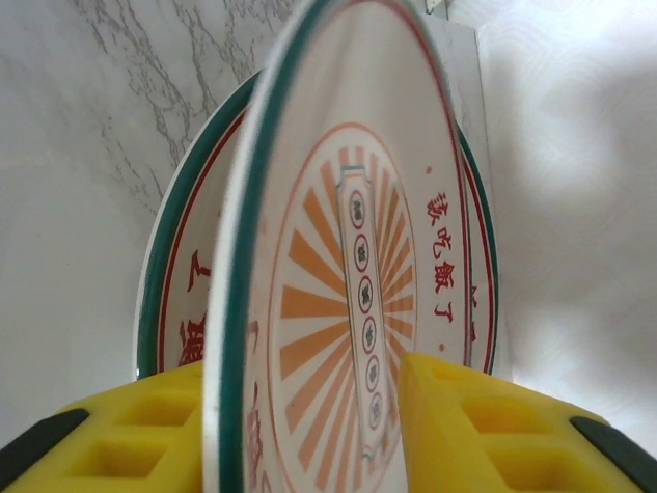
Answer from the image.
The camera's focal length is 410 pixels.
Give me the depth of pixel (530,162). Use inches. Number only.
10.7

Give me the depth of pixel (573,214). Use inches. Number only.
10.3

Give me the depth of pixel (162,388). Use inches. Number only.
2.8

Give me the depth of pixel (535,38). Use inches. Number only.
9.9

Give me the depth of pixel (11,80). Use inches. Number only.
3.6

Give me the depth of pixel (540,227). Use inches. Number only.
10.9

